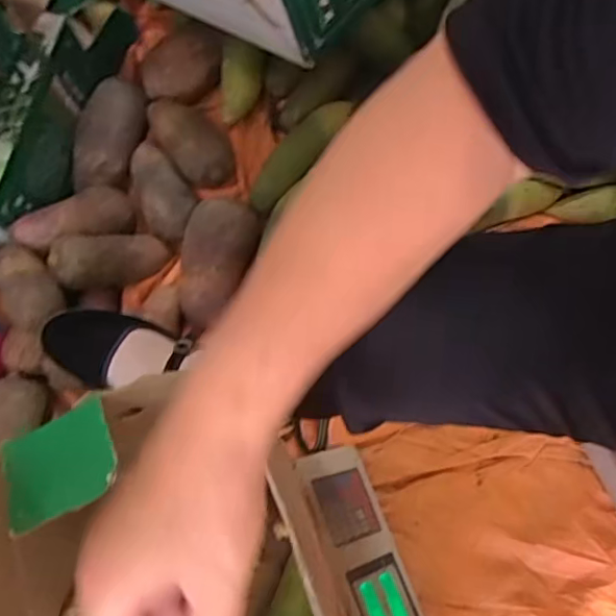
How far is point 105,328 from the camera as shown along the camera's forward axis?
2.165 ft

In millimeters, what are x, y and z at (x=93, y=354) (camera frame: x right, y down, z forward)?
(-225, 54, 655)

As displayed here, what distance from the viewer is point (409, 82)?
25.4 centimetres

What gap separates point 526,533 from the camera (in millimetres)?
622

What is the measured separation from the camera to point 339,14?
2.248ft

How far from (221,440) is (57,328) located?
471 mm

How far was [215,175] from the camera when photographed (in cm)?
82.5

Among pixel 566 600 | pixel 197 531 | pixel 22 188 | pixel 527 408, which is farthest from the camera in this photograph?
pixel 22 188

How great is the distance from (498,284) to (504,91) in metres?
0.14

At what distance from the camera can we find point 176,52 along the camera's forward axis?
88.1 centimetres

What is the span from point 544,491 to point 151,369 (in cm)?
46.7

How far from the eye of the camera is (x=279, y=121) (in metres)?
0.87

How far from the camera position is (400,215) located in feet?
0.81

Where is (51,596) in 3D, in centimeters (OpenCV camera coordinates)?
(-15.4, 17.6, 35.7)

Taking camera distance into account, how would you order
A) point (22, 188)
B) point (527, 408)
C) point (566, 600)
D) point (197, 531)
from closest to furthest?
point (197, 531) → point (527, 408) → point (566, 600) → point (22, 188)

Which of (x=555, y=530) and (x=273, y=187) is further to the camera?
(x=273, y=187)

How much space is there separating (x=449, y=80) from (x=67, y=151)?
2.283 ft

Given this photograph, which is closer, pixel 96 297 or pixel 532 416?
pixel 532 416

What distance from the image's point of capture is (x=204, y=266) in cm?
75.0

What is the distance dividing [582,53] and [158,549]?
0.25m

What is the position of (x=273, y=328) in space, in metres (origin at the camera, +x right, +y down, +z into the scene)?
(-0.013, 0.009, 0.236)

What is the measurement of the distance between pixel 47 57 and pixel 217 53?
212 mm

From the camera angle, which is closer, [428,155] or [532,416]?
[428,155]
